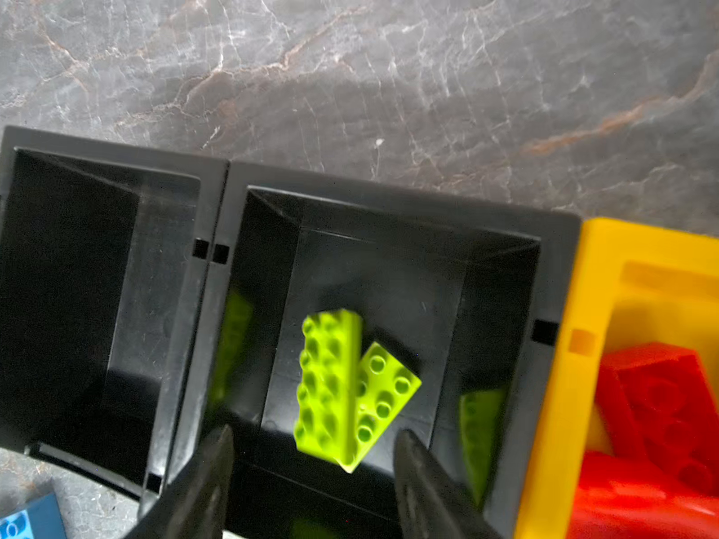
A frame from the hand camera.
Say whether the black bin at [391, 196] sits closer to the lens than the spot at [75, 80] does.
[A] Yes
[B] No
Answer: [A]
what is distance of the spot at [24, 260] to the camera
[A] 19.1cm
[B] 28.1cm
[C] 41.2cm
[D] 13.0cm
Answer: [D]
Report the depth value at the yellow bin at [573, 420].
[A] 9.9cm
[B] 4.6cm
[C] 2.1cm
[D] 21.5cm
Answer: [A]
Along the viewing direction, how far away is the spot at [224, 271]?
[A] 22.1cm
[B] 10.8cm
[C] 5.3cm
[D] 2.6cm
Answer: [B]
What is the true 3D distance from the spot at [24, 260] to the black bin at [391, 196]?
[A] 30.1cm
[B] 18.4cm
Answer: [B]
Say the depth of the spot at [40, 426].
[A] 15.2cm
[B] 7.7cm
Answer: [A]
